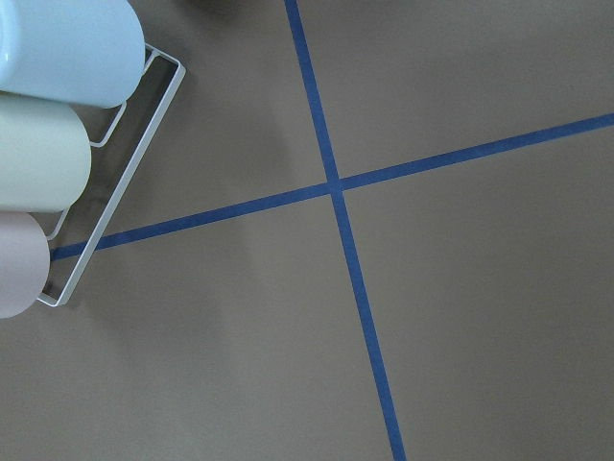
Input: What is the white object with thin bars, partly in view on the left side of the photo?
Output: A rack
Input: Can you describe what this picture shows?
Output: Three rounded pastel items in blue, pale green and pink sit on a white rack at the left, above a plain grey surface crossed by two blue lines.
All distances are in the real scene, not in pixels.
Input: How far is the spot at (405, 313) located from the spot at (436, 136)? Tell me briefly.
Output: Roughly 147 mm in a straight line.
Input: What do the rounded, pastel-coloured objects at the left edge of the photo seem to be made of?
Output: Plastic
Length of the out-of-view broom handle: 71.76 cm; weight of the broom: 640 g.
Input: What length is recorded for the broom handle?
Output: 71.76 cm
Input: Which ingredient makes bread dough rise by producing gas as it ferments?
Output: Yeast
